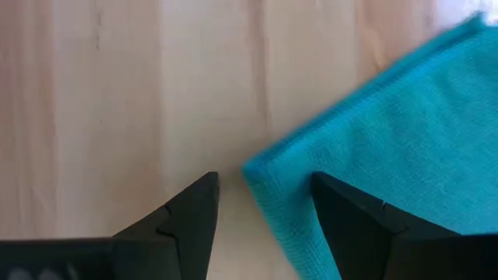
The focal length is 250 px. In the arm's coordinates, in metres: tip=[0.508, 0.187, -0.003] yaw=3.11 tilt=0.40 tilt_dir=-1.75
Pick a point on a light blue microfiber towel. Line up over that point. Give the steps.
Light blue microfiber towel: pixel (403, 141)
Going straight down, the gripper lands at: (272, 182)
Gap right in the image ≈ 0.060 m
Gap up in the image ≈ 0.018 m
Image right, in the arm's axes = (cos(yaw), sin(yaw)) = (cos(3.11), sin(3.11)) = (-1.000, 0.032)
Image up, in the arm's axes = (-sin(yaw), cos(yaw)) = (-0.032, -1.000)
Move = gap right × image right + gap up × image up = 0.060 × (-1.000, 0.032) + 0.018 × (-0.032, -1.000) = (-0.061, -0.016) m
New position = tip + move = (0.508, 0.187) + (-0.061, -0.016) = (0.447, 0.171) m
Length of the move = √((-0.061)² + (-0.016)²) = 0.063 m
Lined up to begin with (within 0.02 m)? 0.063 ≥ 0.02, so no
